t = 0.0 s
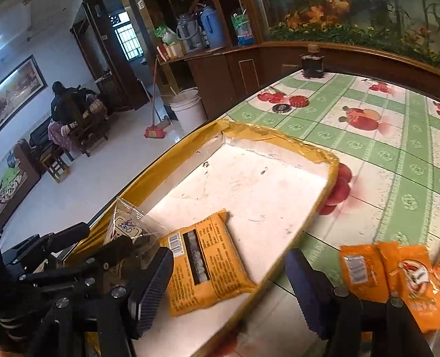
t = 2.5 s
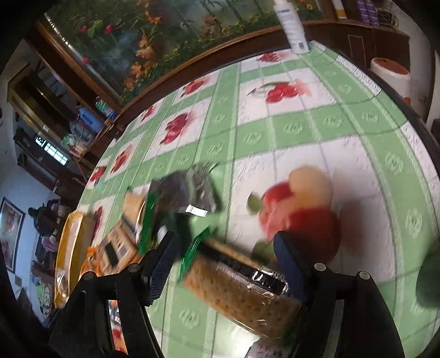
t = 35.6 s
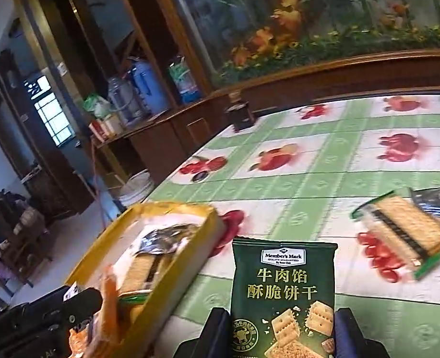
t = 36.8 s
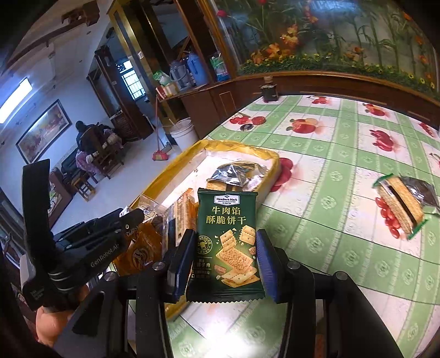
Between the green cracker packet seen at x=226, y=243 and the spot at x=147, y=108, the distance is 433.0 cm.
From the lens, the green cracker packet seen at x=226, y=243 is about 11.4 cm away.
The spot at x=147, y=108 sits 346.2 cm from the camera.
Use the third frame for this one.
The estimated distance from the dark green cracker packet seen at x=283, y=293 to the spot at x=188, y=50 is 159.0 cm.
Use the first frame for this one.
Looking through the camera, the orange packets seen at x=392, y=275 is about 10.4 cm away.
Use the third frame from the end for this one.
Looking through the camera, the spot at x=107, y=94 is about 103.7 cm away.
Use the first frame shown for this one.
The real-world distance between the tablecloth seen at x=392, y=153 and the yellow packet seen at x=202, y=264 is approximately 28.5 cm.
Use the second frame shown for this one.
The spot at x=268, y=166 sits 15.9 cm from the camera.
